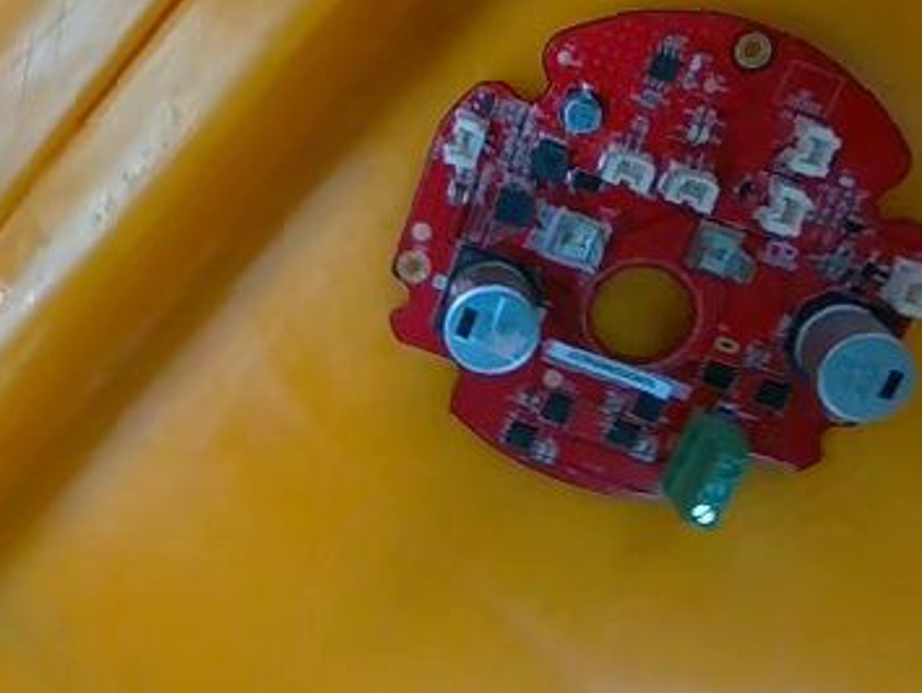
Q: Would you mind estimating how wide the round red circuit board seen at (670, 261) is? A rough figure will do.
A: roughly 9 centimetres
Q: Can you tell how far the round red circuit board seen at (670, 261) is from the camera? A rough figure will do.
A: roughly 18 centimetres
